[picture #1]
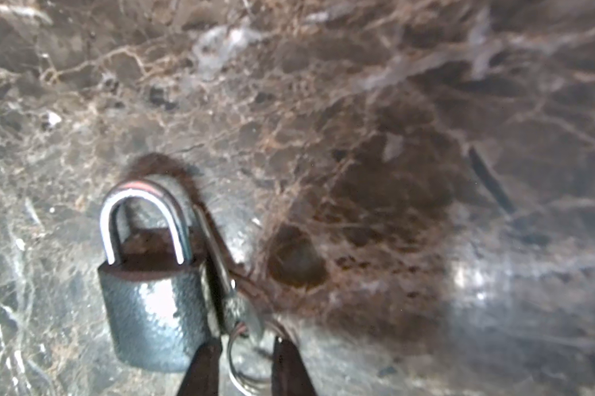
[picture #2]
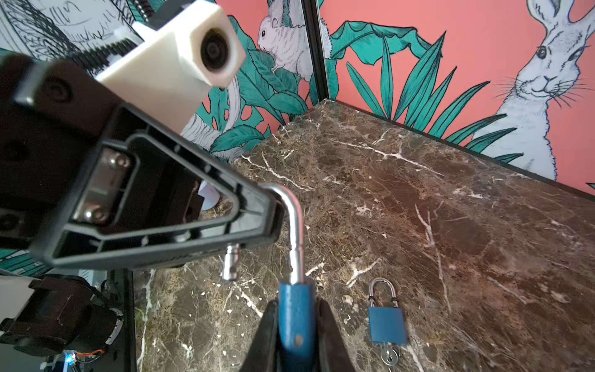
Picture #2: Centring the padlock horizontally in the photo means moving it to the left.
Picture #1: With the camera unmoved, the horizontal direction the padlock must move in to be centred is right.
